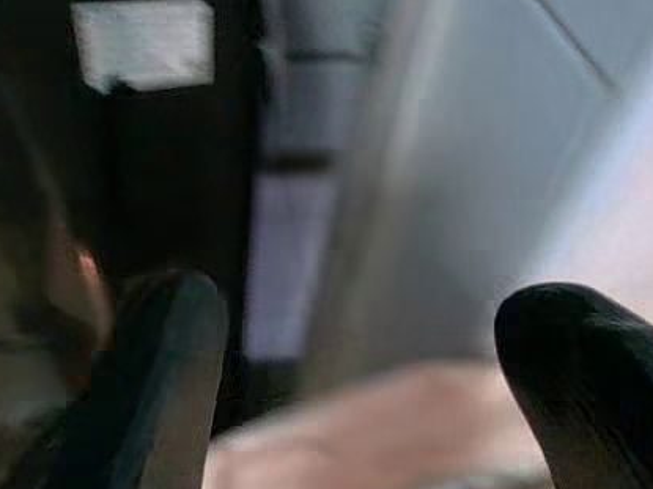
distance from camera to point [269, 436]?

approx. 24.1 cm

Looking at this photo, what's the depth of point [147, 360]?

approx. 7.0 cm

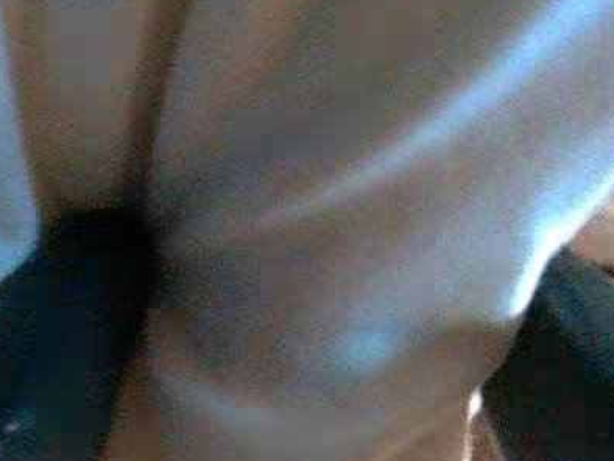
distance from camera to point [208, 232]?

approx. 7.6 cm

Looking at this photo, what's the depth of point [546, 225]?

approx. 6.5 cm

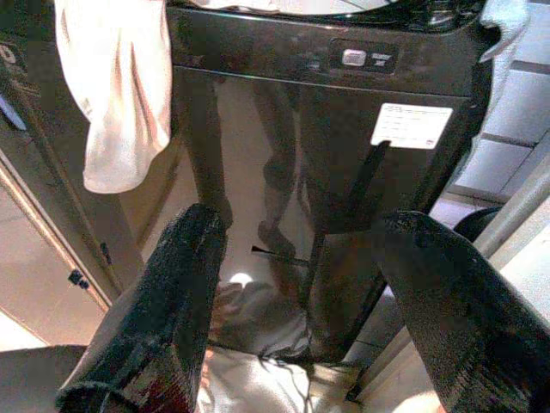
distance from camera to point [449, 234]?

approx. 7.9 cm

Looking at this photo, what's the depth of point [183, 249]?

approx. 7.3 cm

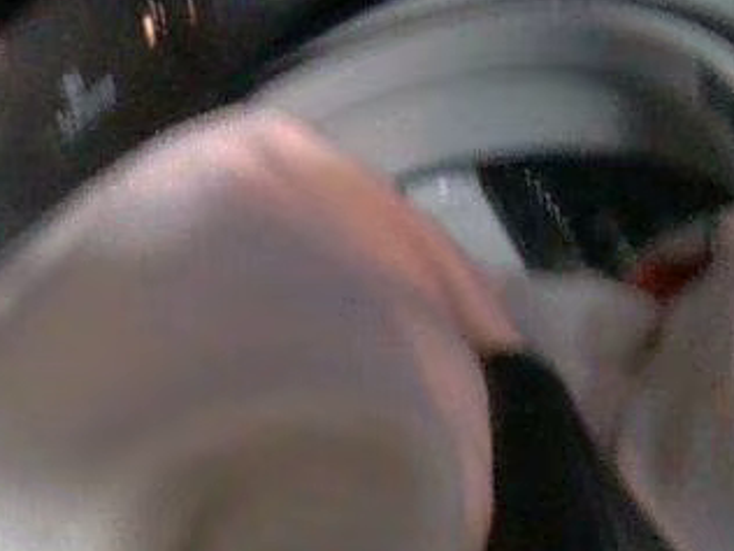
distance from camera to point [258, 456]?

approx. 6.4 cm

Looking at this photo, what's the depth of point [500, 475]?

approx. 6.9 cm

